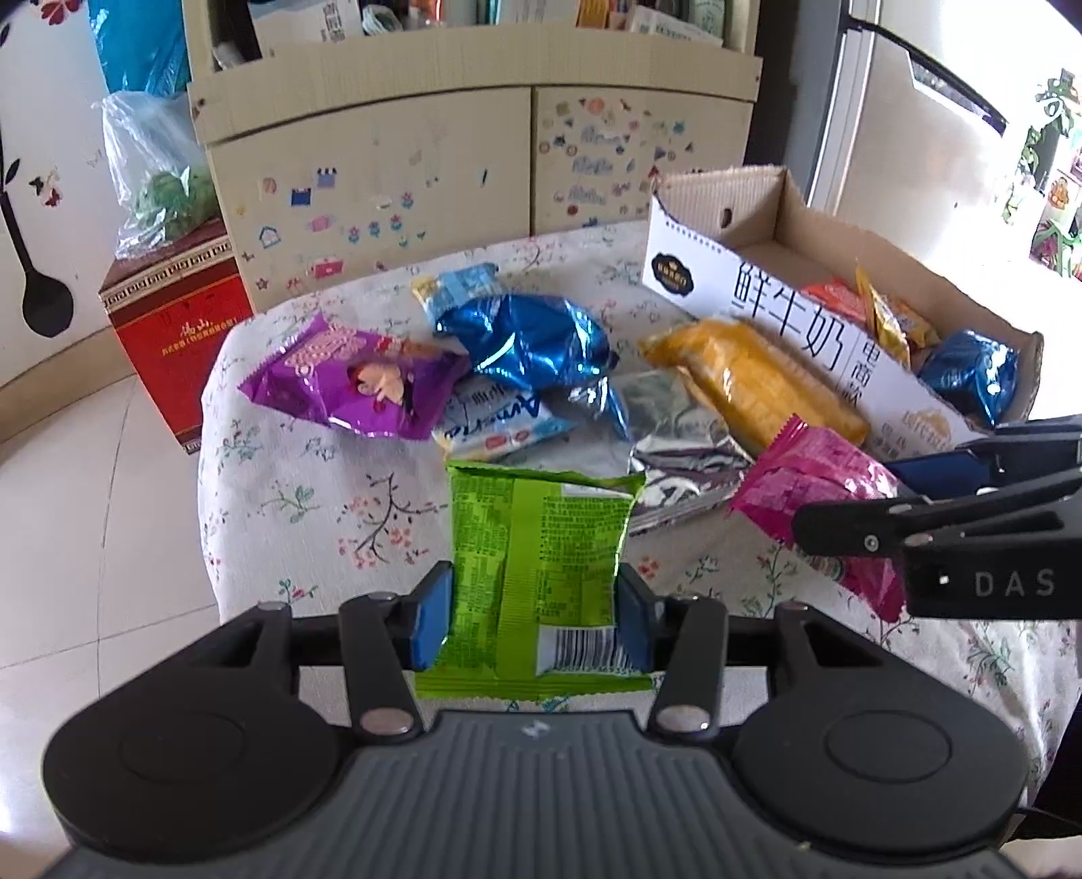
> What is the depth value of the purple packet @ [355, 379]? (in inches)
9.4 in.
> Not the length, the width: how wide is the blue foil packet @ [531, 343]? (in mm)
Roughly 48 mm.
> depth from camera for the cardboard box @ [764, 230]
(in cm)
Maybe 42.0 cm.
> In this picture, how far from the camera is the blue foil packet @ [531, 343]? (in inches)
Depth: 9.5 in.
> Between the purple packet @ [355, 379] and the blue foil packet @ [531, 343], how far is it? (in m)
Estimated: 0.090 m.
